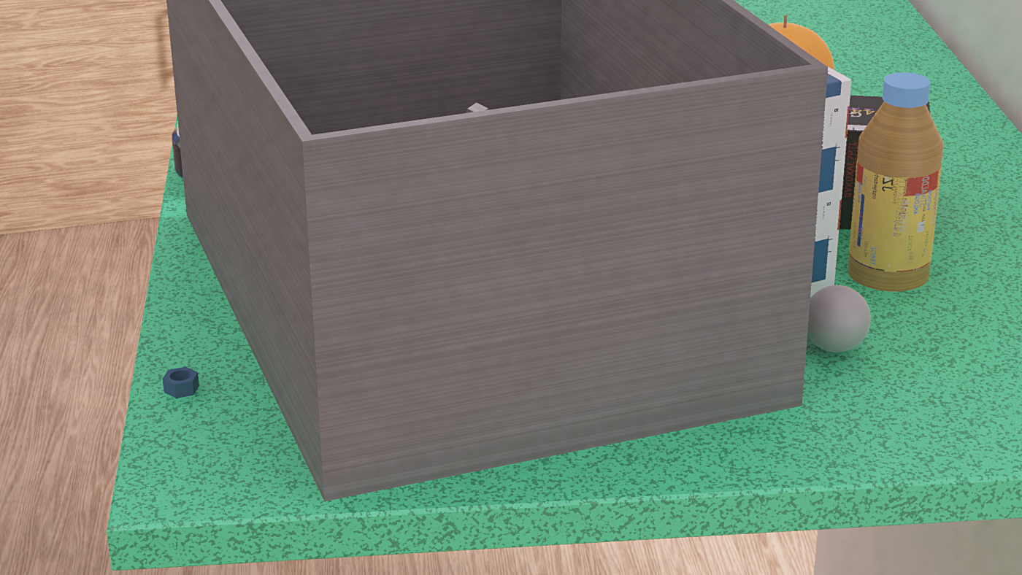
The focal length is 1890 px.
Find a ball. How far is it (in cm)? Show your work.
Location: (838, 319)
Edge pixels: (837, 352), (842, 285)
Span in the image = √((842 - 837)² + (352 - 285)²) = 67 px
Physical span ≈ 4.2 cm
Distance = focal length · physical span / span in the image = 1890 · 4.2 / 67 = 118.5 cm
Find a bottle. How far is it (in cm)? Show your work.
Location: (896, 189)
Edge pixels: (886, 291), (908, 73)
Span in the image = √((908 - 886)² + (291 - 73)²) = 219 px
Physical span ≈ 14.9 cm
Distance = focal length · physical span / span in the image = 1890 · 14.9 / 219 = 128.6 cm
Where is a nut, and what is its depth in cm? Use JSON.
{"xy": [180, 382], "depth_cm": 116.1}
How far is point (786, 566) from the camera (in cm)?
249.1
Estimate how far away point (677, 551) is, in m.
2.523
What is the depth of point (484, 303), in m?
1.042
